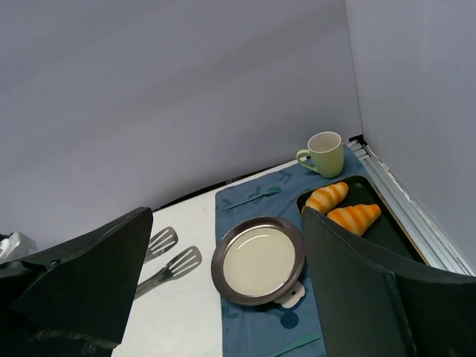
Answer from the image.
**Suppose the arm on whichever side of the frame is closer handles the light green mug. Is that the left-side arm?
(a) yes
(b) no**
b

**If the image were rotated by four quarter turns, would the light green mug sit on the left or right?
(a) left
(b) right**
b

